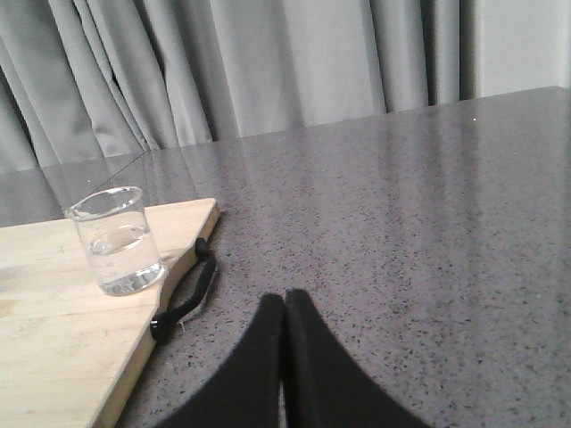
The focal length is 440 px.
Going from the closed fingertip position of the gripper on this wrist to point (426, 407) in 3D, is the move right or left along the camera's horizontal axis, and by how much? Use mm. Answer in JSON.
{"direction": "right", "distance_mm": 59}

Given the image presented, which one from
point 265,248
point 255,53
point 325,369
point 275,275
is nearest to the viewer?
point 325,369

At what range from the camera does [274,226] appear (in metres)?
0.389

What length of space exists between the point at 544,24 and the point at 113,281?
0.666 meters

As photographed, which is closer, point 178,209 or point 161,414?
point 161,414

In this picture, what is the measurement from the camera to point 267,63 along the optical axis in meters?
0.697

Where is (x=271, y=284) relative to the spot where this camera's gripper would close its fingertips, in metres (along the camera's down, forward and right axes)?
(0.024, 0.185, -0.013)

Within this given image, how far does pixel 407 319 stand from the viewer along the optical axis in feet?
0.803

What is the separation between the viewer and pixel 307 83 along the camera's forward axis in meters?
0.712

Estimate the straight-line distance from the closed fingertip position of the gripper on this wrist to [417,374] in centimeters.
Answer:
11.9

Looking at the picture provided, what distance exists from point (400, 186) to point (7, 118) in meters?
0.703

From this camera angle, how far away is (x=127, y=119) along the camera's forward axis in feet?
2.421

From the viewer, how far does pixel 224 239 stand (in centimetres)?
38.3

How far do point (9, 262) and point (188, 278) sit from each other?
17.0cm

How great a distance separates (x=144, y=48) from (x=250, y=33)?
0.576 ft

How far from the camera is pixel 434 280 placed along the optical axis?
27.3 centimetres

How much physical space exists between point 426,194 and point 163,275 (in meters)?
0.235

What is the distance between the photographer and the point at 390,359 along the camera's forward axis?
220 millimetres

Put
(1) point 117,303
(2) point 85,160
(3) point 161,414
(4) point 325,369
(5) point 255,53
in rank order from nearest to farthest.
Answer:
(4) point 325,369, (3) point 161,414, (1) point 117,303, (5) point 255,53, (2) point 85,160

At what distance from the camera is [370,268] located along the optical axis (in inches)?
11.72

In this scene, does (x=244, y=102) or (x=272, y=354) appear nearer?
(x=272, y=354)

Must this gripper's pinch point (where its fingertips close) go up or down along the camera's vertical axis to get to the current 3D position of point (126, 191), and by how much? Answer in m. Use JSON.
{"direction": "up", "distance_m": 0.041}

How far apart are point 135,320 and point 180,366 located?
0.136 ft

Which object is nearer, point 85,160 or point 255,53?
point 255,53

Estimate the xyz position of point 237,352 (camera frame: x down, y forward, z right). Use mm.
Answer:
(28, 84, -10)

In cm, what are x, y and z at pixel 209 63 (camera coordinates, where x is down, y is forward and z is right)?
(-22.9, 71.5, -13.0)

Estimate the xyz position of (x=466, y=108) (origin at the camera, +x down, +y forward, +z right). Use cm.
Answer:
(-14.0, 64.0, 25.8)
